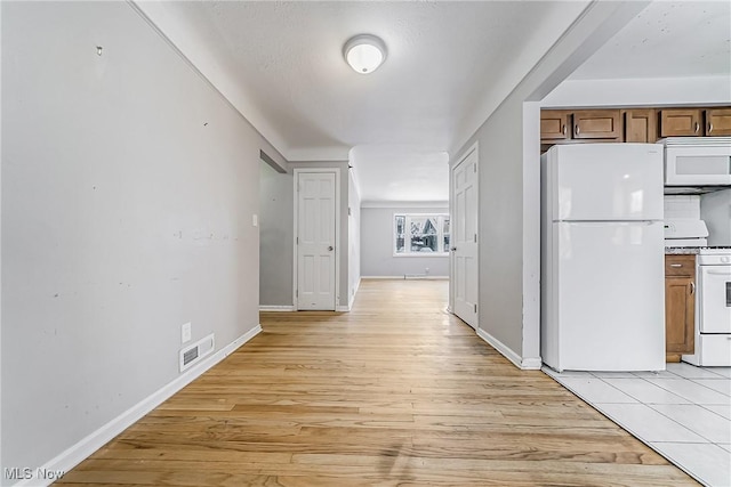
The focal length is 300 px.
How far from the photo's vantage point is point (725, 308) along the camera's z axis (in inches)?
88.4

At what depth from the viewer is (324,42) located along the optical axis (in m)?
2.04

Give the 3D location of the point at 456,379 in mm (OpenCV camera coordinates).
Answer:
(633, 947, 2061)

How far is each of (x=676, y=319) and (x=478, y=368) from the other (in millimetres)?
1603

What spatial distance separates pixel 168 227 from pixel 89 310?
629 millimetres

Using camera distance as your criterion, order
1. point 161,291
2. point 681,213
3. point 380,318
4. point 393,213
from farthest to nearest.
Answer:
point 393,213 → point 380,318 → point 681,213 → point 161,291

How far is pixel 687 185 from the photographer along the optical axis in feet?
8.04

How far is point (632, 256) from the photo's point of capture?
2.11 m

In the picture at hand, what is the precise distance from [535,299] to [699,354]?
4.36ft

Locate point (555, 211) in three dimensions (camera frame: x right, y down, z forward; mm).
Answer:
(1399, -235, 2176)

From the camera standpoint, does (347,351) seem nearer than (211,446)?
No

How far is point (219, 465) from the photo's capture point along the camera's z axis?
48.3 inches

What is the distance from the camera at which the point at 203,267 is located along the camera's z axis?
2.15 m

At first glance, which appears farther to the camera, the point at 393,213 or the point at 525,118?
the point at 393,213

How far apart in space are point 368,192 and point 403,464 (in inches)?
273

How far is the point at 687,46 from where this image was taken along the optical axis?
2080 millimetres

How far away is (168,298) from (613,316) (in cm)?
298

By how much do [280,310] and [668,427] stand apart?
3997 mm

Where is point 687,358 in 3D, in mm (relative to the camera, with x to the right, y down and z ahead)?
(2525, 906, 2322)

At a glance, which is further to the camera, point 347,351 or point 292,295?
point 292,295

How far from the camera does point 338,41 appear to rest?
203 centimetres

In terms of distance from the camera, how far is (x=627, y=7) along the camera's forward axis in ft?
4.43

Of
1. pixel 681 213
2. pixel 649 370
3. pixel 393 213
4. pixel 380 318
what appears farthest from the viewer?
pixel 393 213
